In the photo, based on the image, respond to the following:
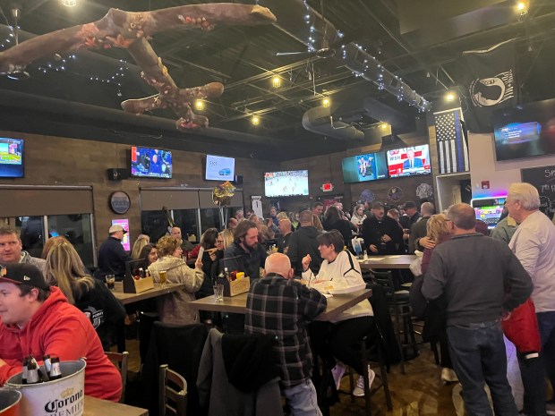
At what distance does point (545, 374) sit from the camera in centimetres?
308

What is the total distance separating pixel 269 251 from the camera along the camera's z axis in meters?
5.91

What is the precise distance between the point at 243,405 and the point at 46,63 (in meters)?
5.49

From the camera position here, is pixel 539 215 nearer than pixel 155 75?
Yes

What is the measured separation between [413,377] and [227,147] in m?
9.26

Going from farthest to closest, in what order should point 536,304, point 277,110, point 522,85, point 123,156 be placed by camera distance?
point 277,110, point 123,156, point 522,85, point 536,304

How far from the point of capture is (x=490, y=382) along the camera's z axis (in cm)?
258

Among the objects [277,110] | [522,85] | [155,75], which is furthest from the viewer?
[277,110]

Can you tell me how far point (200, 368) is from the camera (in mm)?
2389

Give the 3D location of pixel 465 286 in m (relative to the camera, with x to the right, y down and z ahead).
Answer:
(1.17, 0.49, 2.53)

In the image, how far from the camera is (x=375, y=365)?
4.13 metres

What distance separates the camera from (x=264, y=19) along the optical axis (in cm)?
339

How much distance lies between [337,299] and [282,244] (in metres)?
2.82

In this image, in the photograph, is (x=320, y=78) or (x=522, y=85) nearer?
(x=522, y=85)

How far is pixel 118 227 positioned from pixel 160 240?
1910 millimetres

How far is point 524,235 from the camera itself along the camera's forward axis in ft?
9.09

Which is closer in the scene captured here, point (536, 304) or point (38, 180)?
point (536, 304)

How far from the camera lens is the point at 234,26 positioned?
6.32 meters

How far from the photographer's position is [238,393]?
2.31 m

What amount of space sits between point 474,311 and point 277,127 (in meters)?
10.6

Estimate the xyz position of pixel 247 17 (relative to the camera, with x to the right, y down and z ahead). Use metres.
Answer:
(-0.25, -1.59, 3.39)

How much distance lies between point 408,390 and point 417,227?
8.17ft

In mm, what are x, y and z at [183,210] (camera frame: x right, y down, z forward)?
(-2360, 68, 10242)
